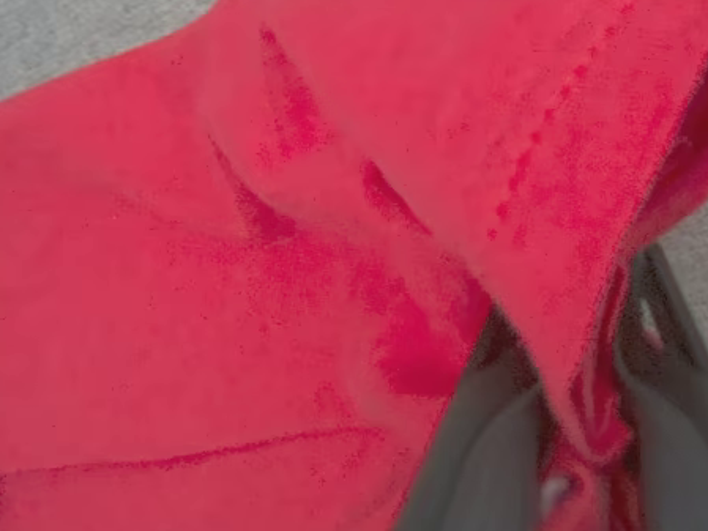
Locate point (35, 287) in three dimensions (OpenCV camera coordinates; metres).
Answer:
(-0.085, 0.005, 0.244)

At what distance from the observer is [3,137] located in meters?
0.233

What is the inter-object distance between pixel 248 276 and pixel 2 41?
100 millimetres

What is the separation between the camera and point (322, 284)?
0.632 ft

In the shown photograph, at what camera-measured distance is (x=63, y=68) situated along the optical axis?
0.737ft

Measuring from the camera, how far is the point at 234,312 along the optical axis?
0.684ft

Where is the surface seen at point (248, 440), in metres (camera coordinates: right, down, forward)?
(-0.025, 0.043, 0.212)

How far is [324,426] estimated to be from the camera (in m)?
0.199

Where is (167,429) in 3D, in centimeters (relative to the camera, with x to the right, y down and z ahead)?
(-4.6, 4.2, 22.5)

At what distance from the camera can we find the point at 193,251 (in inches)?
8.36

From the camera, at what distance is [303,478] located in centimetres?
20.8

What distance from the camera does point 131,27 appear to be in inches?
8.25

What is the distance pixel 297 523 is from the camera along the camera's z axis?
0.691 feet
